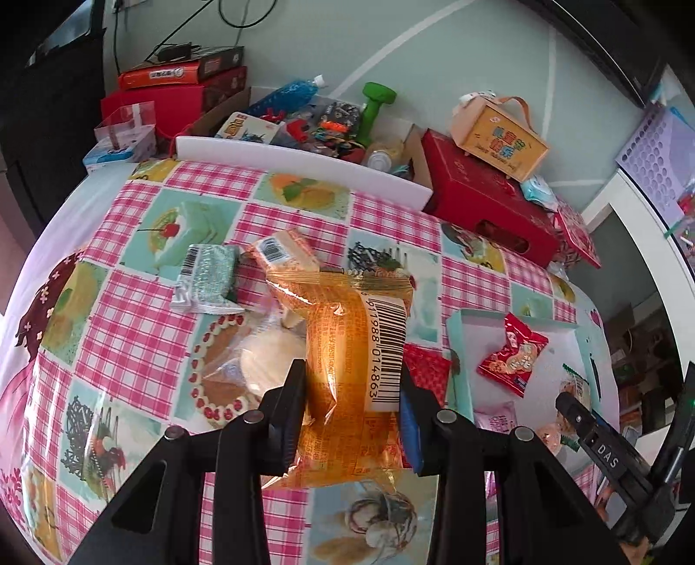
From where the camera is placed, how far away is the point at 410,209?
353mm

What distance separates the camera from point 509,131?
40.5 cm

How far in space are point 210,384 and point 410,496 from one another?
0.654 feet

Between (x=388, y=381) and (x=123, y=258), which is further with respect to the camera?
(x=123, y=258)

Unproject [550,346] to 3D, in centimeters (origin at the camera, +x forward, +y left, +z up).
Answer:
(31.9, -31.3, -7.2)

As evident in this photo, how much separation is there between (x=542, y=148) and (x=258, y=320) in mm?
652

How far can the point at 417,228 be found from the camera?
33.2 cm

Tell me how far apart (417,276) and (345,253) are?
0.088 metres

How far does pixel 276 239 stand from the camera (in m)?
0.241

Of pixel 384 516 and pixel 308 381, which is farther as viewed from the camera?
pixel 384 516

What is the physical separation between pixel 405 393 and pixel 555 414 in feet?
1.117

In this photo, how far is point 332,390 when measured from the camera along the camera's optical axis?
0.299 ft

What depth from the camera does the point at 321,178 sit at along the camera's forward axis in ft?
1.140

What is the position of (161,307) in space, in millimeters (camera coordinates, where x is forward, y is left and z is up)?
(208, 174, -7)

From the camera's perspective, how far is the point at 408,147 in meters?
0.520

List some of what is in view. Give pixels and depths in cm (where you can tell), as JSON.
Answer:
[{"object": "orange snack packet", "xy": [348, 370], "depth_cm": 9.1}, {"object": "green-silver packet", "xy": [209, 278], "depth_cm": 20.9}, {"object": "green dumbbell", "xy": [374, 109], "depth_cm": 46.9}, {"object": "checked tablecloth", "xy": [130, 330], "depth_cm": 18.8}, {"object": "clear-wrapped round cake", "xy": [256, 361]}]

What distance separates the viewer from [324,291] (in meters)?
0.108

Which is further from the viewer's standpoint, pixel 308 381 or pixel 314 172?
pixel 314 172
